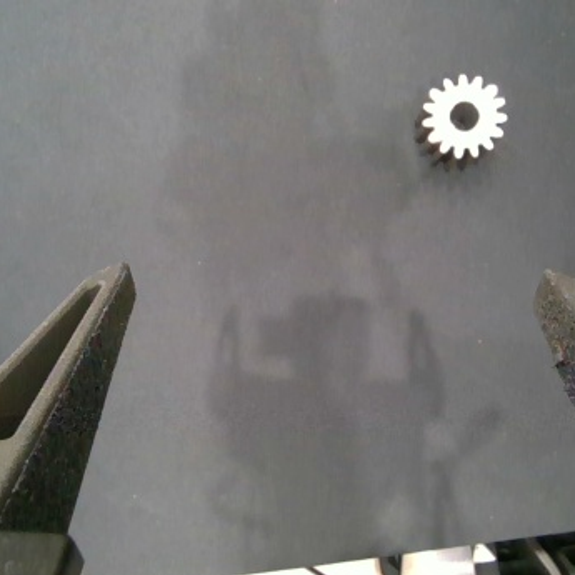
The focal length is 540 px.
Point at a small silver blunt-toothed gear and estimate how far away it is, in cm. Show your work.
Location: (462, 117)
Endpoints: (425, 146), (497, 92)
Apparent size = √((497 − 425)² + (146 − 92)²) = 90 px
Real size ≈ 4.4 cm
Distance from the camera = focal length × real size / apparent size = 540 × 4.4 / 90 = 26.4 cm
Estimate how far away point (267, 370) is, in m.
0.309
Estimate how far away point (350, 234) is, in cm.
30.4
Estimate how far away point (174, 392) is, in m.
0.312
